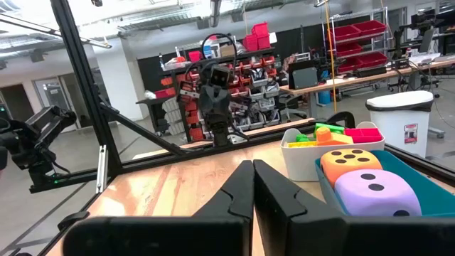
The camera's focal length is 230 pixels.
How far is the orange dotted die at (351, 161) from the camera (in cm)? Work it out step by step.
Actual span ≈ 8.5 cm
Opposite edges: (324, 172), (372, 154)
Span in the image = √((372 - 324)² + (172 - 154)²) = 51 px
Distance from the camera = focal length · actual span / span in the image = 230 · 8.5 / 51 = 38.3 cm
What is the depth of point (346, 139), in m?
0.44
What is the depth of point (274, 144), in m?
0.75
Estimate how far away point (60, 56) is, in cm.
477.2
